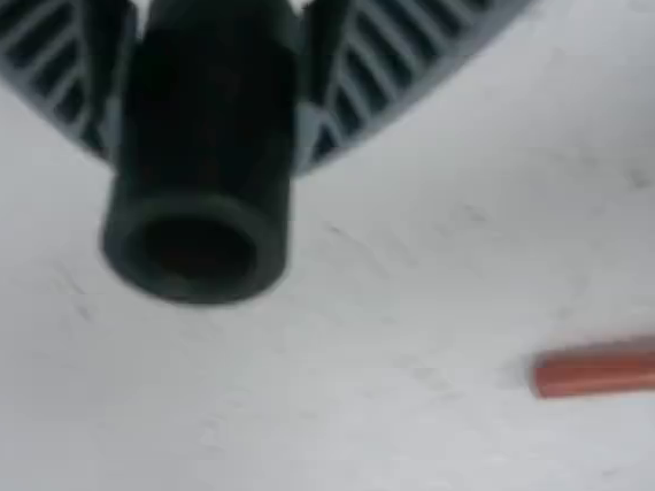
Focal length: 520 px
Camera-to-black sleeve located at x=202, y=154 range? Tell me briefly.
Looks like 6.4 centimetres.
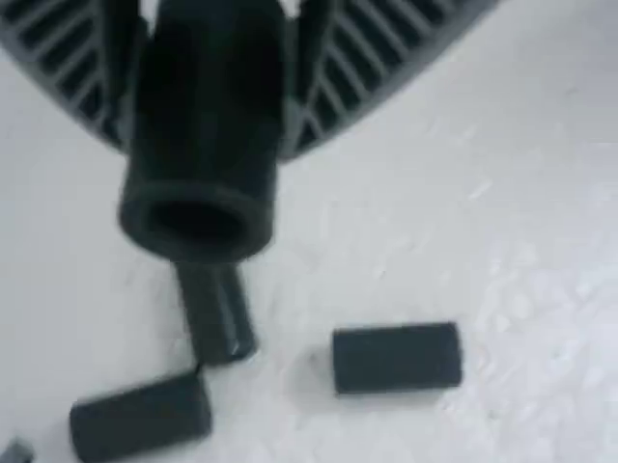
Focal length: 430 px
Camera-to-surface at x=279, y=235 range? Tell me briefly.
Looks like 25.2 centimetres.
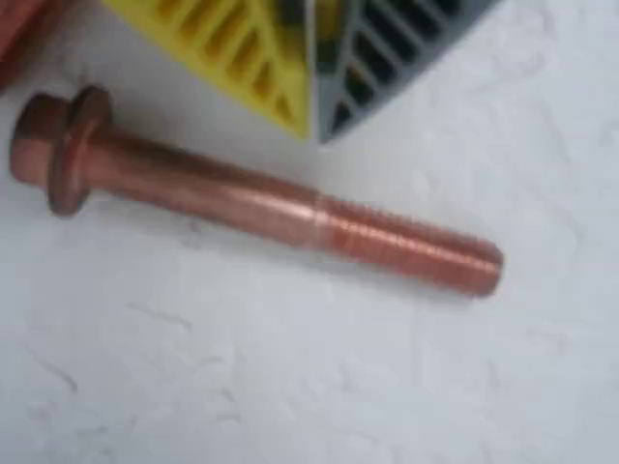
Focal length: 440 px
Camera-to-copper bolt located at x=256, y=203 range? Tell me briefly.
Looks like 12.3 centimetres.
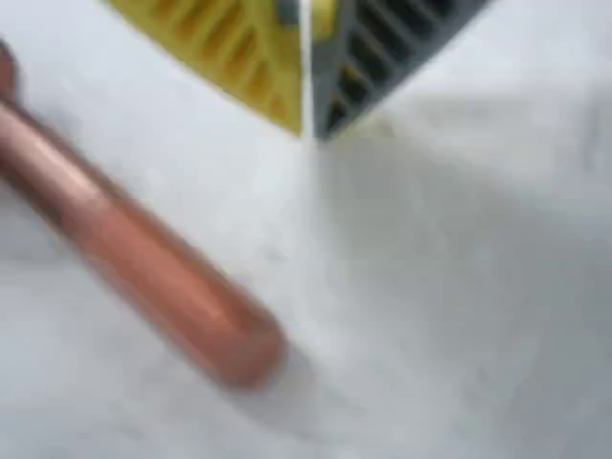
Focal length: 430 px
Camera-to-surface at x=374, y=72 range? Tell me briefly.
Looks like 7.8 centimetres.
